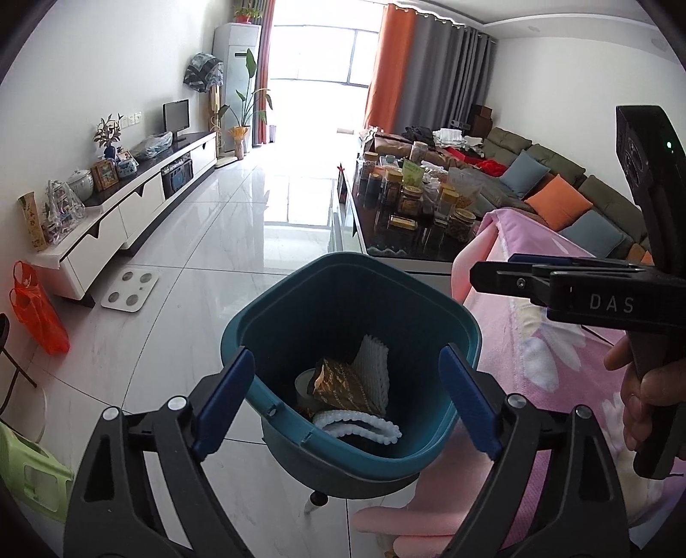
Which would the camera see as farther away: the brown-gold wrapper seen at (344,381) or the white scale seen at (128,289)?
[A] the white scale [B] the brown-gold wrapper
[A]
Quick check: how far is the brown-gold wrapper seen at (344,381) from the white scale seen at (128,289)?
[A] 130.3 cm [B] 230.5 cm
[A]
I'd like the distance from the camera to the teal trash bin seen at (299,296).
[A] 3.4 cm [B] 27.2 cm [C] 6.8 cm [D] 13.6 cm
[B]
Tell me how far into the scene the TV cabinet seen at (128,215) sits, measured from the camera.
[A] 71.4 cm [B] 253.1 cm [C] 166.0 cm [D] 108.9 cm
[D]
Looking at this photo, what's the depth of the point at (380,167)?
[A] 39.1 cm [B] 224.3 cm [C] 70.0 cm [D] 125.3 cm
[D]
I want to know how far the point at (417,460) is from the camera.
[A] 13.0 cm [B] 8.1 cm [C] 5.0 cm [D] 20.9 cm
[A]
